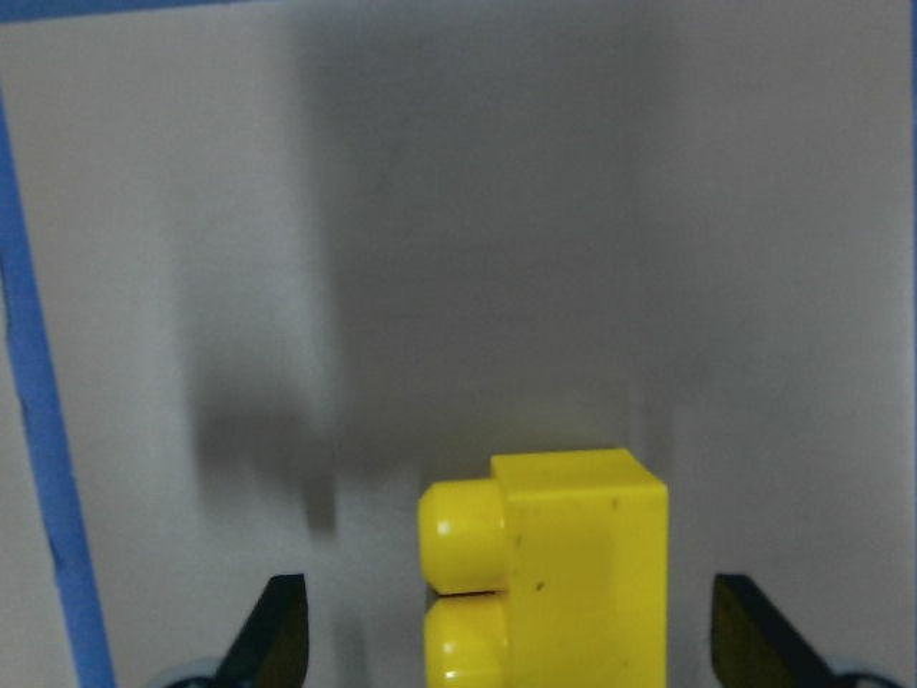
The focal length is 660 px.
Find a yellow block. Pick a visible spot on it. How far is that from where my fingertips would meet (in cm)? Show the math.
Where the fingertips would meet: at (513, 585), depth ≈ 16.0 cm
Yellow block: at (573, 572), depth ≈ 15.2 cm
Ahead = object depth − fingertip depth = 15.2 − 16.0 = -0.8 cm
Right of the fingertips ≈ 1.3 cm
Down from the fingertips ≈ -0.6 cm
Total distance = √(ahead² + right² + down²) = √((-0.8)² + 1.3² + (-0.6)²) = 1.6 cm
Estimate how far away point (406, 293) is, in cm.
17.1
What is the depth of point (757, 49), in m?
0.170
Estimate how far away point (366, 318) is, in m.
0.171
